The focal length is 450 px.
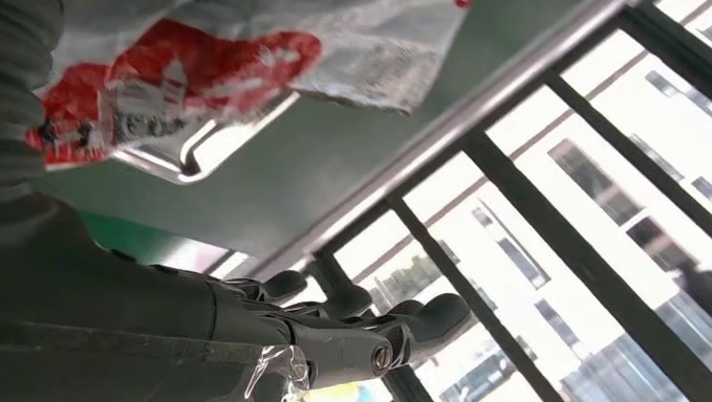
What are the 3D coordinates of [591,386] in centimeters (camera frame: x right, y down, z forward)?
(159.7, 126.2, 305.9)

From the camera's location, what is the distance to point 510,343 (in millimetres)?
3240

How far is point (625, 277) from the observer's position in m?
3.045

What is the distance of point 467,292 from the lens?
132.84 inches

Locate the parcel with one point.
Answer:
(222,24)

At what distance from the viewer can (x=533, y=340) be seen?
10.520 feet

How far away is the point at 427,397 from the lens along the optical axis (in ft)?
10.755

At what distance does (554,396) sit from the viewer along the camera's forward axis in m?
3.102

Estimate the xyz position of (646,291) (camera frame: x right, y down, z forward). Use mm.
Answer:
(1924, 602, 2991)

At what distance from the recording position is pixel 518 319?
3.253 metres

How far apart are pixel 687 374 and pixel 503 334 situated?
44.06 inches

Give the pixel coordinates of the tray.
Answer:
(211, 150)

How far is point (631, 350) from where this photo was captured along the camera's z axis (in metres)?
3.008
